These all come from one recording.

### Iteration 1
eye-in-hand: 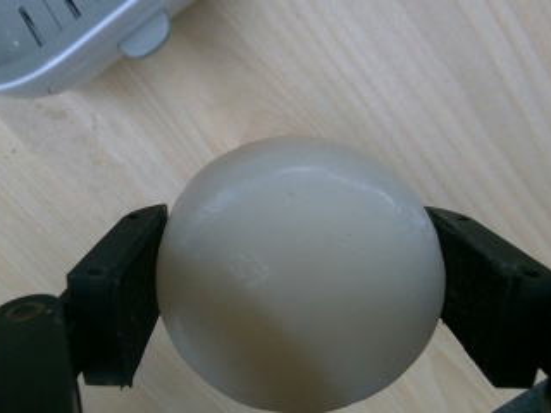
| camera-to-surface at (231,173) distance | 8 centimeters |

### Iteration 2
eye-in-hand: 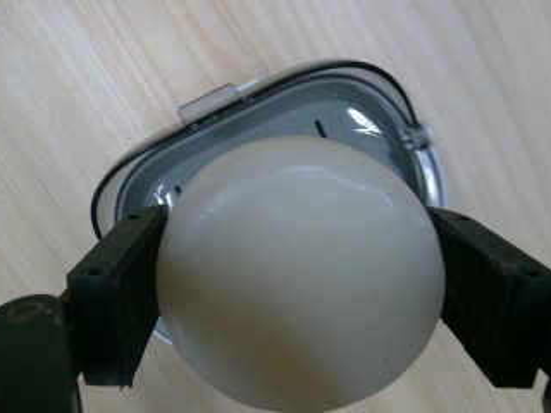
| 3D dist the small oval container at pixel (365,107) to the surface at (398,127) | 2 centimeters |
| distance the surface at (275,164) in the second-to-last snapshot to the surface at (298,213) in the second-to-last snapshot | 1 centimeter |

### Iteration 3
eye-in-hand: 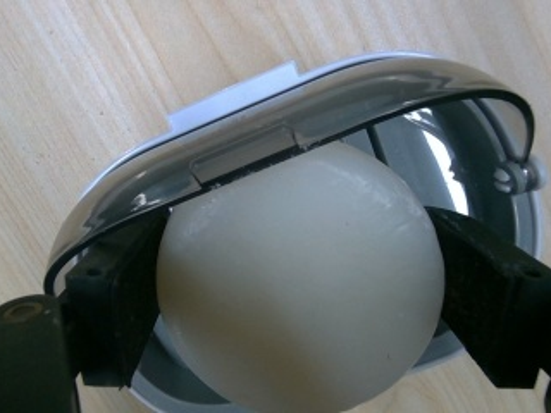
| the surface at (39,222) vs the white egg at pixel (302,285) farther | the surface at (39,222) |
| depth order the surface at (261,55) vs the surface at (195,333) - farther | the surface at (261,55) |
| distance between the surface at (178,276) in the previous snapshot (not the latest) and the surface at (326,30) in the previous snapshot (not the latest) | 14 centimeters |
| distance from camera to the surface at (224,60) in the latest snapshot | 14 centimeters |
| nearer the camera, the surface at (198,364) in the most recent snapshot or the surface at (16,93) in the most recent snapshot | the surface at (198,364) in the most recent snapshot |
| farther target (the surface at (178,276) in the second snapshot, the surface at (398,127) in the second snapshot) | the surface at (398,127) in the second snapshot |
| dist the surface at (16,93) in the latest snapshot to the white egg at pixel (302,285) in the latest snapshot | 13 centimeters |
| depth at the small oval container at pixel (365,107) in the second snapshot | 17 centimeters |
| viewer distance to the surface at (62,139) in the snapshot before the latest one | 18 centimeters |
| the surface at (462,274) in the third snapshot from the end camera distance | 8 centimeters |
